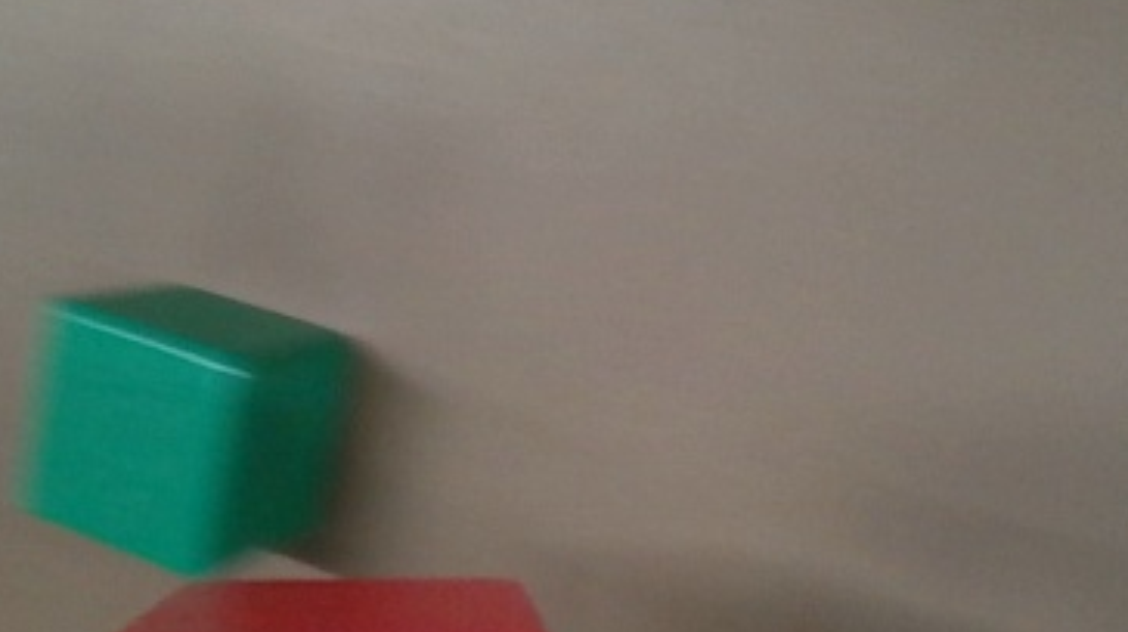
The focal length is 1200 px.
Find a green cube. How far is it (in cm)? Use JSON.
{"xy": [184, 429], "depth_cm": 23.2}
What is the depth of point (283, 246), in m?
0.274
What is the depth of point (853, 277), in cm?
23.0
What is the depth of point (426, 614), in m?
0.141
